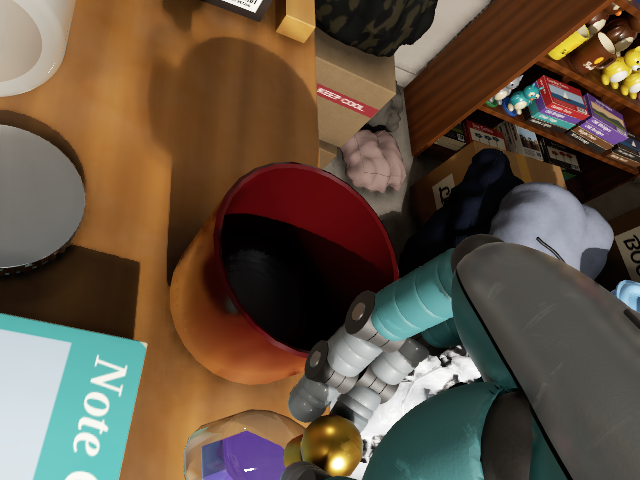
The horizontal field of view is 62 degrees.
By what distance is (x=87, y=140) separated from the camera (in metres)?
0.460

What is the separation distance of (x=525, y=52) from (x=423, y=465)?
5.247 ft

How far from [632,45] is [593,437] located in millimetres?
2021

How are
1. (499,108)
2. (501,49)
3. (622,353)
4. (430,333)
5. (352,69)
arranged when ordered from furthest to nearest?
(499,108) → (501,49) → (352,69) → (430,333) → (622,353)

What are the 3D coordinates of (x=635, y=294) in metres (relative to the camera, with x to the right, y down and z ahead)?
(0.673, 0.116, 1.138)

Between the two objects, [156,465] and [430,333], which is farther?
[156,465]

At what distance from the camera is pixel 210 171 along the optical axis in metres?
0.512

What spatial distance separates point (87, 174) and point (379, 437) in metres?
0.776

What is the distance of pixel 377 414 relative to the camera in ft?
3.285

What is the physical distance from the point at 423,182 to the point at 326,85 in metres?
0.675

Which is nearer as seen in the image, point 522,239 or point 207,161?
point 207,161

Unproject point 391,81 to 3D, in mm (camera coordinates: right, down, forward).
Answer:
(157, -349, 1174)

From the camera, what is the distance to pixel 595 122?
1.775 metres

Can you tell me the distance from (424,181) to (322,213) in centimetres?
133.2

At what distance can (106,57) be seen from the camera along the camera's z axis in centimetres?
50.2

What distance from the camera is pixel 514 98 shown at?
5.439ft

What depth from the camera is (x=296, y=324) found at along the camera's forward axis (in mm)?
484

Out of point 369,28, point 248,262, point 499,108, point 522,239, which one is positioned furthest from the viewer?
point 499,108

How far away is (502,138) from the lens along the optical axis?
1.954m

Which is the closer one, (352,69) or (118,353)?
(118,353)

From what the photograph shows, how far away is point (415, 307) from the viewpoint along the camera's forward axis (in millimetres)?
152

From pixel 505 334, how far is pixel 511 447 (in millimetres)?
22

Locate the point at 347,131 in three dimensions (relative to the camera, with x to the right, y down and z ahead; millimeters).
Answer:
(66, -261, 1283)
